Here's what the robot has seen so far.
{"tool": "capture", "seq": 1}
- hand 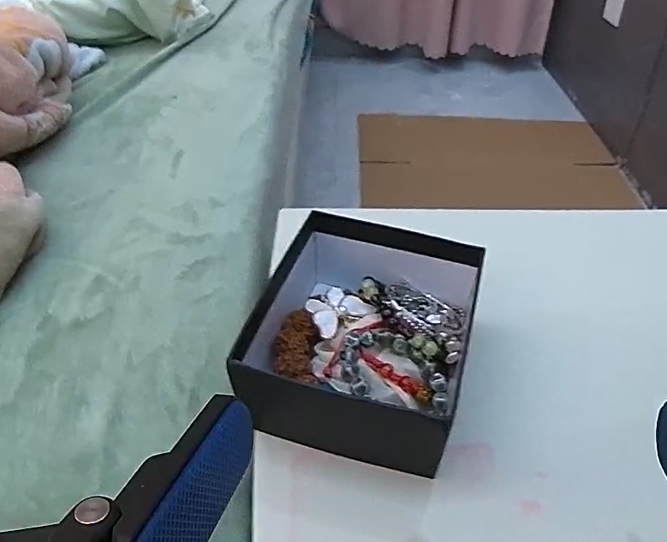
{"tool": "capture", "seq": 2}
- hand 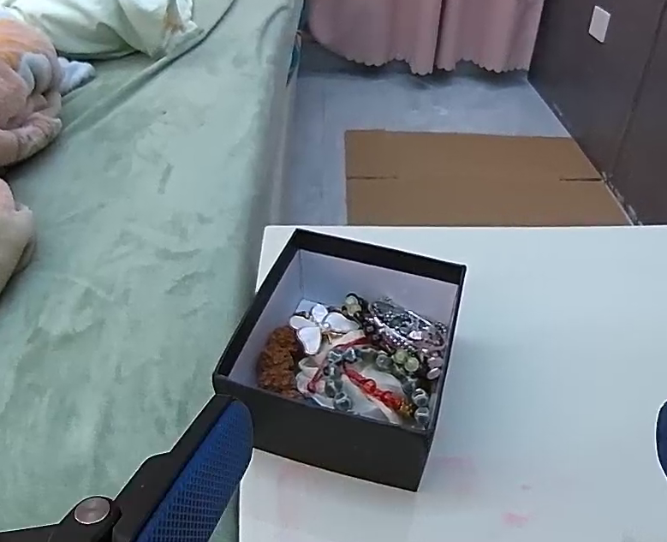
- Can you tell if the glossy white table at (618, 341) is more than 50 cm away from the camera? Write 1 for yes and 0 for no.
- 0
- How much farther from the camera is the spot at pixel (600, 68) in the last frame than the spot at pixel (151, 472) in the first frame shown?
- 112.0 cm.
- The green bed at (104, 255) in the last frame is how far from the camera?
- 38.5 cm.
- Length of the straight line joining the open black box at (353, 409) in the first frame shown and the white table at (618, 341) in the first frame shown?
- 19.0 cm.
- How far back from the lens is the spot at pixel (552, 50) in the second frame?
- 148.7 cm.
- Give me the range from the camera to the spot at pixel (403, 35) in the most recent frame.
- 156.6 cm.
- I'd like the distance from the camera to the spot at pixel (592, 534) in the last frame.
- 22.2 cm.
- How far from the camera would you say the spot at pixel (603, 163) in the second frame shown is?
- 123.8 cm.
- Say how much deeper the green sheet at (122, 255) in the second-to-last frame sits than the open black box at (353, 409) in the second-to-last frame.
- 14.7 cm.
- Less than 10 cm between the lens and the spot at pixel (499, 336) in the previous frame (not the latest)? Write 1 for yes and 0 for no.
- 0
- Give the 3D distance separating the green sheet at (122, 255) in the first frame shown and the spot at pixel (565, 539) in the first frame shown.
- 33.7 cm.
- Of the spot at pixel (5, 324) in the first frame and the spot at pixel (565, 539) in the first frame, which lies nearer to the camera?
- The spot at pixel (565, 539) in the first frame.
